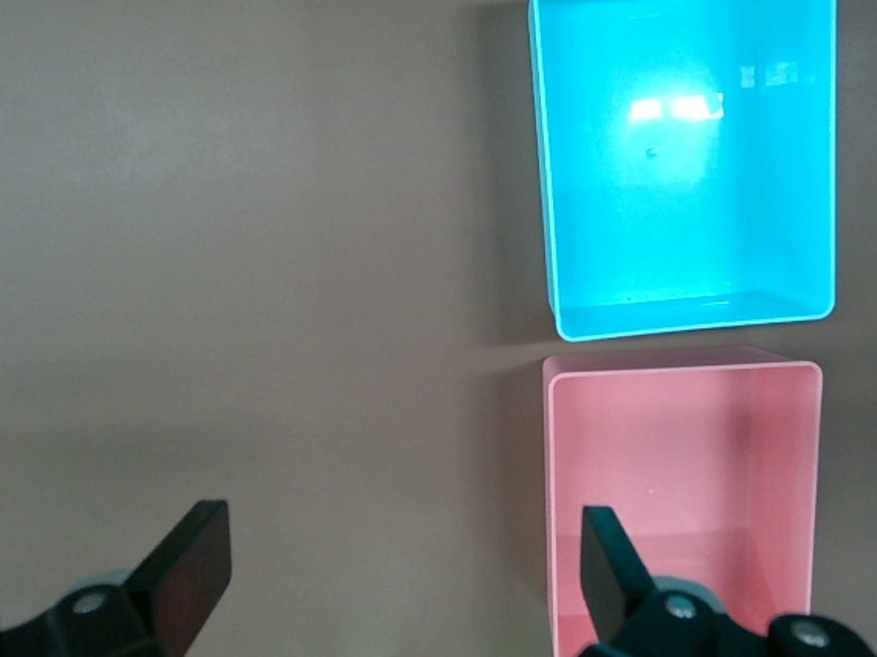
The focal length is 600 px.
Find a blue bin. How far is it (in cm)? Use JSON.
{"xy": [685, 45], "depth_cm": 57.9}
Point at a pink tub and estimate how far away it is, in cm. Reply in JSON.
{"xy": [696, 440], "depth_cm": 63.7}
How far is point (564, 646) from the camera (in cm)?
62.0
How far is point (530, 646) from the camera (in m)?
0.674
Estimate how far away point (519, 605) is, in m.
0.666
